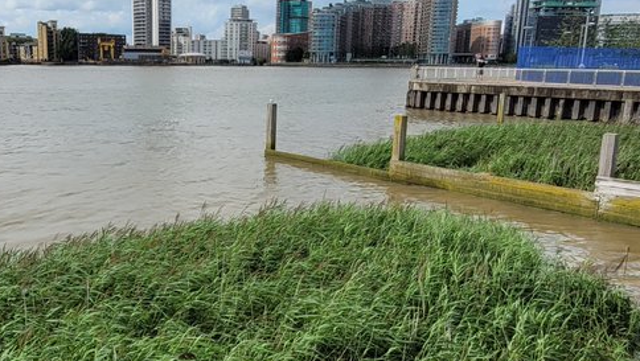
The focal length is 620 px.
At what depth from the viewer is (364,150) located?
18.9 meters

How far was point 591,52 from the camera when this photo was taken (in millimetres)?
35973

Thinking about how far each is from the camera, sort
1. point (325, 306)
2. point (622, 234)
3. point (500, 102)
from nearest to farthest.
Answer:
point (325, 306)
point (622, 234)
point (500, 102)

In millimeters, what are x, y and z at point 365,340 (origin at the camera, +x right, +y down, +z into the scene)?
(333, 1387, 5499)

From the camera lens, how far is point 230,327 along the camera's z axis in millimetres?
5723

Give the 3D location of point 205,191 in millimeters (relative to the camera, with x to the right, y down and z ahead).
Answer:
(-3045, 290, 15665)

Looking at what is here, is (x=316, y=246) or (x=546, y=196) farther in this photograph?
(x=546, y=196)

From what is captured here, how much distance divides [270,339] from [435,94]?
119ft

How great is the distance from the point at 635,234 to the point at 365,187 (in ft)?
19.9

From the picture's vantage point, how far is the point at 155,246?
7903mm

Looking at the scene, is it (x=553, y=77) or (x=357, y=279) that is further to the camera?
(x=553, y=77)

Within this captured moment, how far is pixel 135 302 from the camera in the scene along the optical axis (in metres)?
5.86

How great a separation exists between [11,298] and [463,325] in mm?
4402

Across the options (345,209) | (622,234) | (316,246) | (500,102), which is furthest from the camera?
(500,102)

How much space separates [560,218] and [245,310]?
28.4 feet

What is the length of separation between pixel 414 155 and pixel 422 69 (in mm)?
23757

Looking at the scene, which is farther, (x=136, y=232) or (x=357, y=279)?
(x=136, y=232)

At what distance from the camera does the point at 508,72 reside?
3664 centimetres

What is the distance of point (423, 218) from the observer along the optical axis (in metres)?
9.51

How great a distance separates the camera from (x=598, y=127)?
20134 mm

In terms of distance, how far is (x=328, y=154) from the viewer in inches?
887

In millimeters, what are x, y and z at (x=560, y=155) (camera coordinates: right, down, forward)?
(5264, -544, 15601)

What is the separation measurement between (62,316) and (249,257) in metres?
2.47
